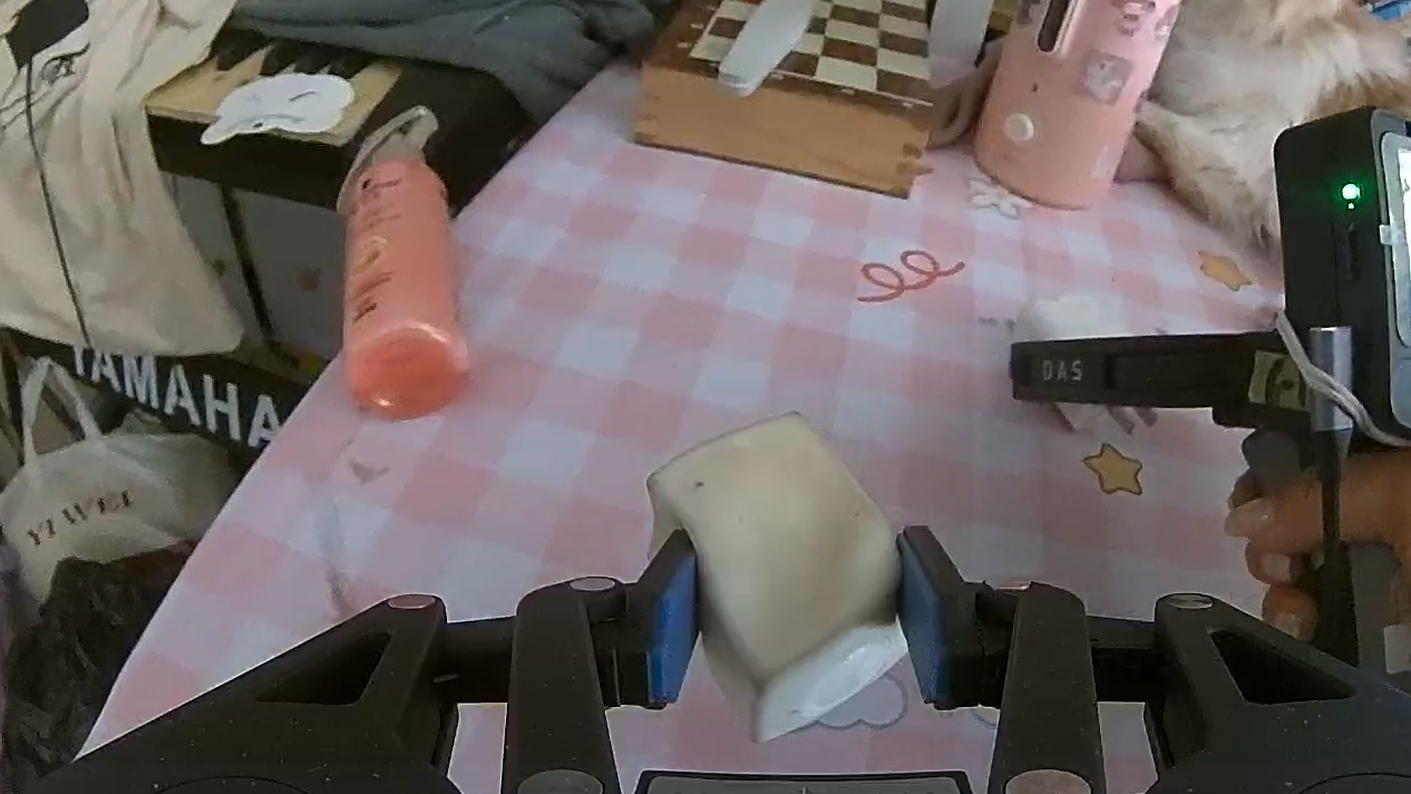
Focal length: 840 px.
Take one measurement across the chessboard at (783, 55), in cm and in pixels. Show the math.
Physical span: about 14.3 cm
Opposite edges: (665, 31), (930, 85)
Span in pixels = sqrt((930 - 665)^2 + (85 - 31)^2) = 270 px
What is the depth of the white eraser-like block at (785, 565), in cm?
15.1
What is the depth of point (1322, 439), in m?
0.14
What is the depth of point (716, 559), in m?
0.14
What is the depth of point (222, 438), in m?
0.73
